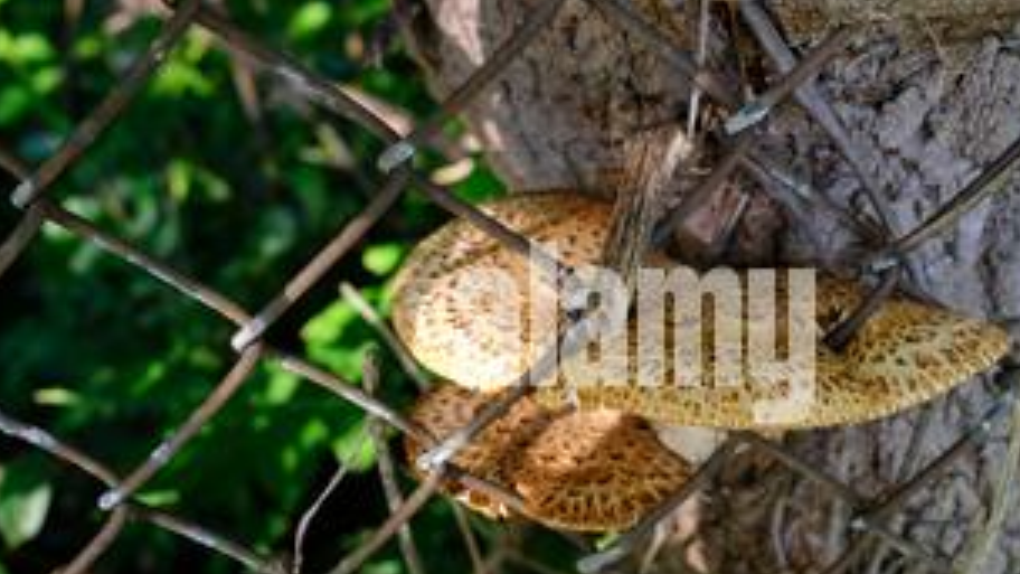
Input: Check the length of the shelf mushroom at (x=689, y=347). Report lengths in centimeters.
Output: Approximately 13.7 cm
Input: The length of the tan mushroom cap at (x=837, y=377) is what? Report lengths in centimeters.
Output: Approximately 10.4 cm
